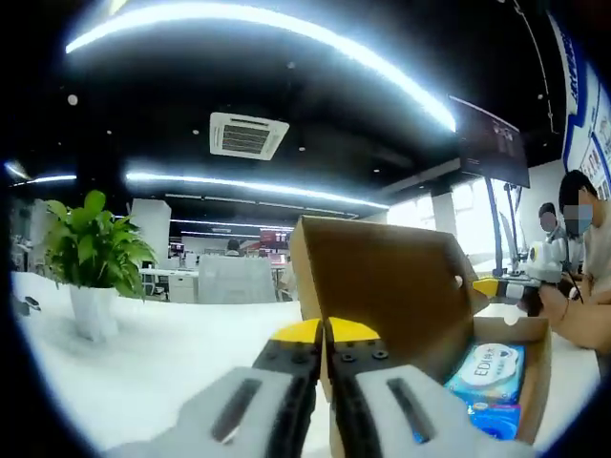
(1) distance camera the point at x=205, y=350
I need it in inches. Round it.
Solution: 13
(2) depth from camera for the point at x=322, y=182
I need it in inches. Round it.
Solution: 163
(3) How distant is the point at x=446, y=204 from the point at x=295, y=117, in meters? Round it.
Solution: 3.79
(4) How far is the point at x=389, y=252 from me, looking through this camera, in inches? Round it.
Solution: 9
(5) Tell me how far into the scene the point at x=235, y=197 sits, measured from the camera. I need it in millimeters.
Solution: 4554
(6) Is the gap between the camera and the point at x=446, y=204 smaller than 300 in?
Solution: yes
